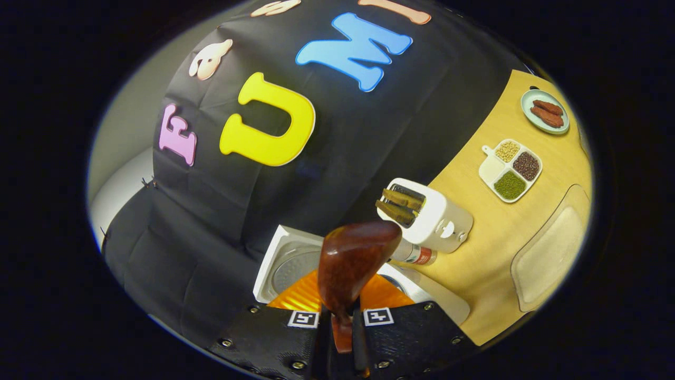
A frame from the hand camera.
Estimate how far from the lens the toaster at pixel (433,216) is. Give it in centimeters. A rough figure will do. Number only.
28
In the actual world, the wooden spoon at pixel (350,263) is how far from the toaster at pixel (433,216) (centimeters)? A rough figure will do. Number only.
27
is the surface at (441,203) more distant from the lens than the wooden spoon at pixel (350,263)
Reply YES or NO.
YES
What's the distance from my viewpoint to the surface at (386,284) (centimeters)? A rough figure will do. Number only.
10
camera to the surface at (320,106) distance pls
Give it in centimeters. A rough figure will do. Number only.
46
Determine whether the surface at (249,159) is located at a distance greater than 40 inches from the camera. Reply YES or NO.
NO
